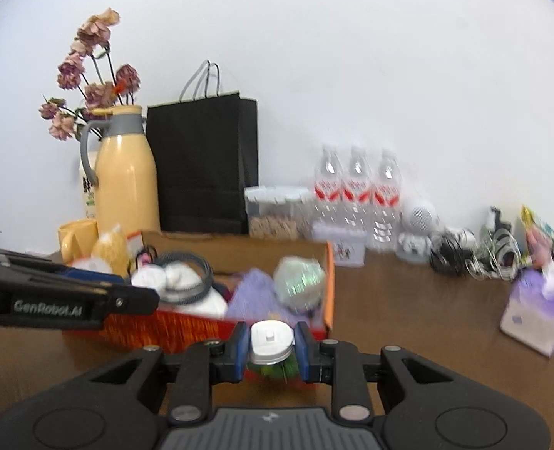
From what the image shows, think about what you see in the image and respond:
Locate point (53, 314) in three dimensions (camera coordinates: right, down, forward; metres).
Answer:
(-0.094, 0.034, 0.089)

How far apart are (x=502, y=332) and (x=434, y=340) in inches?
5.03

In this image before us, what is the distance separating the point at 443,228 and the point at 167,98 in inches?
29.95

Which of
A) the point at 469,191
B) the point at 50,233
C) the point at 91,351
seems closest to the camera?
the point at 91,351

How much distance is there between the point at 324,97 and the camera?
0.601m

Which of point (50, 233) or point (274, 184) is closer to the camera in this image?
point (274, 184)

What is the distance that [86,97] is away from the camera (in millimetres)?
497

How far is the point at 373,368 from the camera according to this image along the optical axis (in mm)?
83

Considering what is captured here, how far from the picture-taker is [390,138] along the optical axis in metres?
0.585

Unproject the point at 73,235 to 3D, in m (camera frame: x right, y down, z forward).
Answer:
(-0.403, 0.008, 0.465)

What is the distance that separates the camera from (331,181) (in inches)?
23.57

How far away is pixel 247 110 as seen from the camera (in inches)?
22.58

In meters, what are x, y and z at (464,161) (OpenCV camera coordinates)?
(0.429, -0.159, 0.550)

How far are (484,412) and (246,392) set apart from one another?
0.218 meters

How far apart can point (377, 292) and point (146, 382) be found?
0.414m

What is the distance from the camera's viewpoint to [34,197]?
3.040ft

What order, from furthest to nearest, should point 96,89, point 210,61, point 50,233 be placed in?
point 50,233
point 210,61
point 96,89

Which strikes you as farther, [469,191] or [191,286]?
[469,191]

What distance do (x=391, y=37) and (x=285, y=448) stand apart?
0.735m

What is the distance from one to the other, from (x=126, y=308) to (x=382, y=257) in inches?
21.58

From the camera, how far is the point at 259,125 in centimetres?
65.2

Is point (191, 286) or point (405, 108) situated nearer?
point (191, 286)

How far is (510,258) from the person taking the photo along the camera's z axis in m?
0.469
